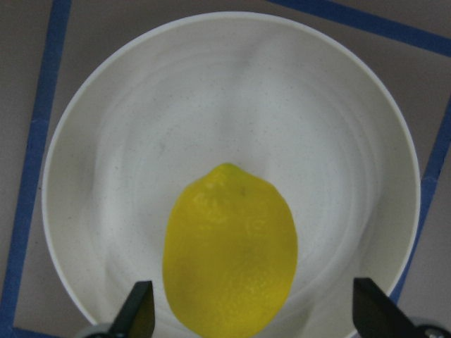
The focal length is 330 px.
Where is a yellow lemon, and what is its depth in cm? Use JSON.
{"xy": [230, 255], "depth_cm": 13.5}
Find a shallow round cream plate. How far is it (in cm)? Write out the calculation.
Location: (256, 91)
Edge pixels: (44, 175), (418, 175)
Size in pixels = 418 − 44 = 374 px
Actual size ≈ 19.2 cm
Distance from the camera = focal length × actual size / size in pixels = 330 × 19.2 / 374 = 16.9 cm
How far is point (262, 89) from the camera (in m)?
0.184
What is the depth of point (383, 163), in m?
0.184
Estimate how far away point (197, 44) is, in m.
0.168
